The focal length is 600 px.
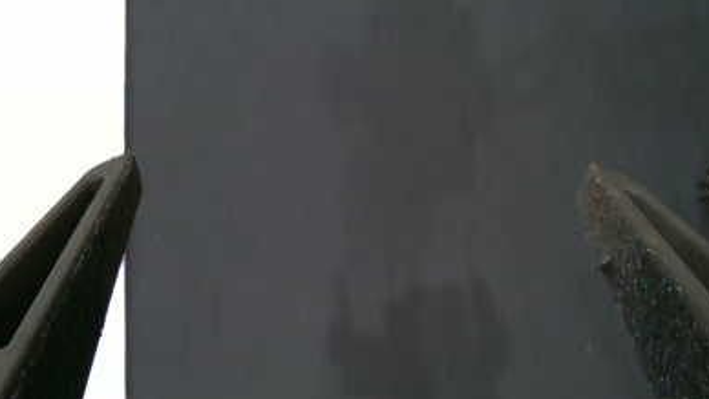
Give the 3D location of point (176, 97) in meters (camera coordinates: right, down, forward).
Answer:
(-0.150, -0.085, 0.488)

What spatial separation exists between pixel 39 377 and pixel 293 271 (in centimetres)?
38.8

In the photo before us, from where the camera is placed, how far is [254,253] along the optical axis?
468 millimetres

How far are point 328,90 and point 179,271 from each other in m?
0.189

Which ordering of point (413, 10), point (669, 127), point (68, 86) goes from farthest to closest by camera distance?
point (68, 86) → point (413, 10) → point (669, 127)

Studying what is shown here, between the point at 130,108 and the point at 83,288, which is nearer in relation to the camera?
the point at 83,288

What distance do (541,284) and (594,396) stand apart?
0.084 metres

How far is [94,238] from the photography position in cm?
9.6

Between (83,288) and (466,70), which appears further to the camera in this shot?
(466,70)

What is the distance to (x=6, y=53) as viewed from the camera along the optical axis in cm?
136.9

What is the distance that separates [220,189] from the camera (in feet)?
1.560

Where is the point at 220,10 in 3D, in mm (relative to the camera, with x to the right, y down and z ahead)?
(-113, -159, 490)

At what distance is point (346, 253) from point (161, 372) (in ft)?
0.582

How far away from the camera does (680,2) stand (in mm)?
445

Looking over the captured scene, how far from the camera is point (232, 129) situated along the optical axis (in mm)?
479

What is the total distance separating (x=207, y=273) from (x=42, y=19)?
1.198 metres

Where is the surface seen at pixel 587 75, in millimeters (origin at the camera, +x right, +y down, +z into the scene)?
(170, -91, 448)

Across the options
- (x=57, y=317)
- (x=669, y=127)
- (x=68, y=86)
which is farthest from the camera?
(x=68, y=86)

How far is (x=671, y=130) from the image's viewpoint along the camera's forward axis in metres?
0.437

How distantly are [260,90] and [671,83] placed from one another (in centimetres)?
30.6

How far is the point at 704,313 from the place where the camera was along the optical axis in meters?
0.089

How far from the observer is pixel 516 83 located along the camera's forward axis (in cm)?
45.4

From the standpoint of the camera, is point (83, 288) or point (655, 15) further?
point (655, 15)
